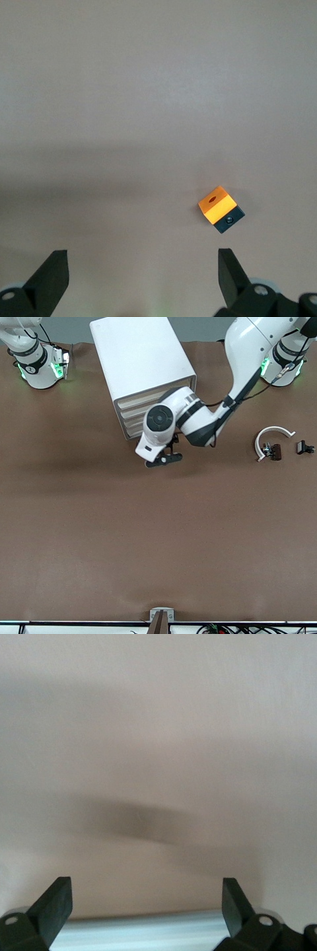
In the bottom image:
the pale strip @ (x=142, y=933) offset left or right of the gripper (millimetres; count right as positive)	-10
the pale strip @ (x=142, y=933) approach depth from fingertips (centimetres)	8
